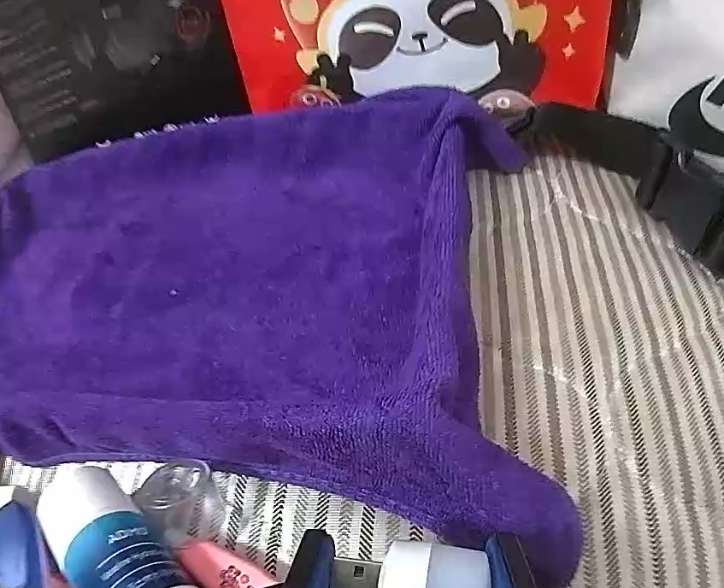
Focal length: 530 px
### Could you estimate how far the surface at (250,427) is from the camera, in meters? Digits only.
0.152

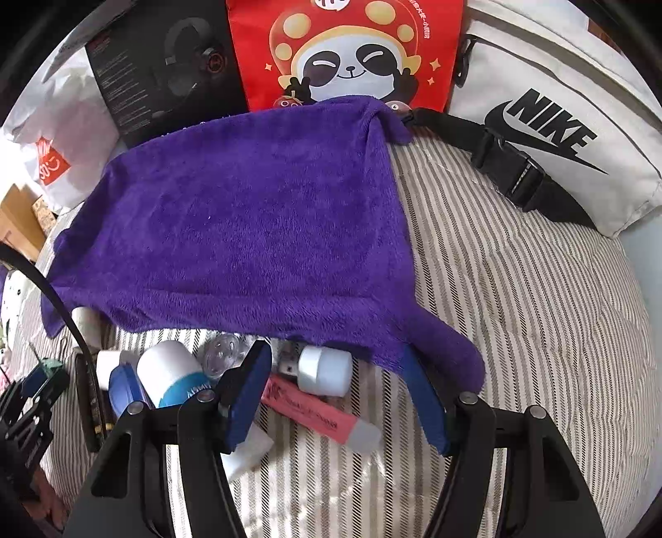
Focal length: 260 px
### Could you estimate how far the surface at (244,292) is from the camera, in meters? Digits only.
0.147

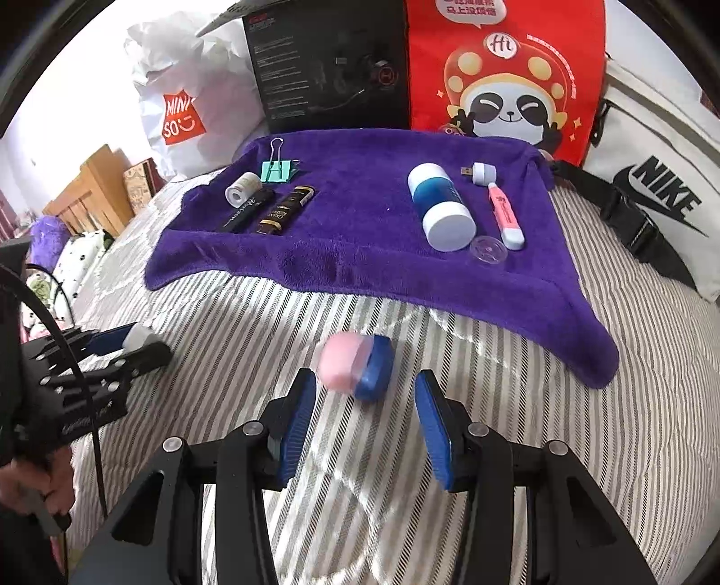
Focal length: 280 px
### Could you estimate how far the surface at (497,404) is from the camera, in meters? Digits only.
0.132

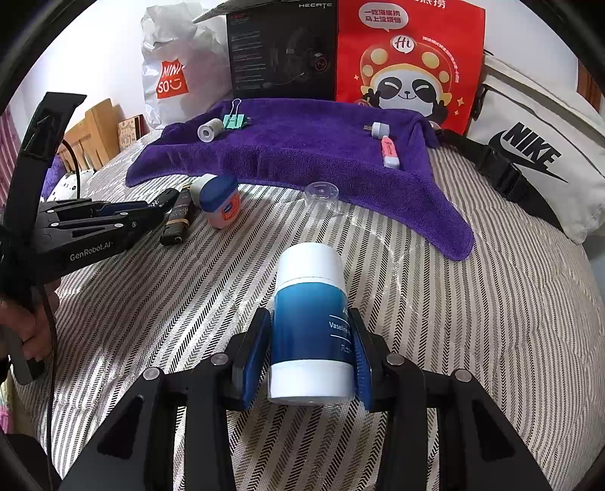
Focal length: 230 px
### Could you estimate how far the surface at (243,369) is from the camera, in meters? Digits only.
0.069

